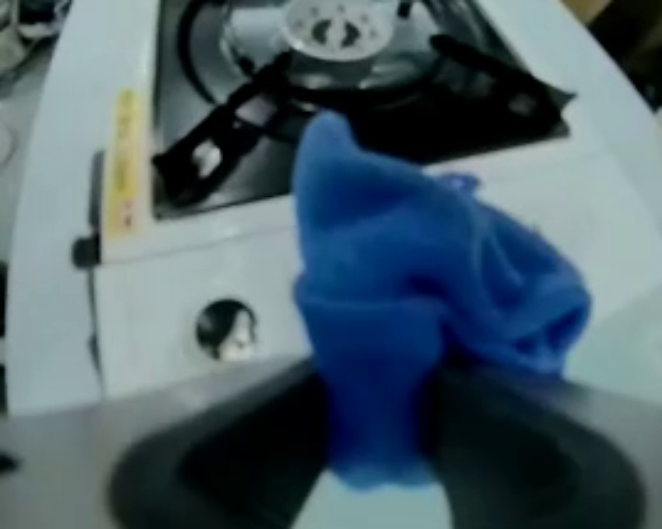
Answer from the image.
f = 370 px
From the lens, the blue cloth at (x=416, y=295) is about 10.3 centimetres away.
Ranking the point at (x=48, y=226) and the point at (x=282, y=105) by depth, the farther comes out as the point at (x=48, y=226).
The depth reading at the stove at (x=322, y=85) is 16.2 centimetres.
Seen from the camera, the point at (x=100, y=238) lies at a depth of 14.4 centimetres.
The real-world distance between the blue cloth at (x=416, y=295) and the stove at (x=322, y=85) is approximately 11.5 centimetres.
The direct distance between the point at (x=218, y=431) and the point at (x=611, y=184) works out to 20.5 centimetres.
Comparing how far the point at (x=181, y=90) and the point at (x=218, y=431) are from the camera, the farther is the point at (x=181, y=90).
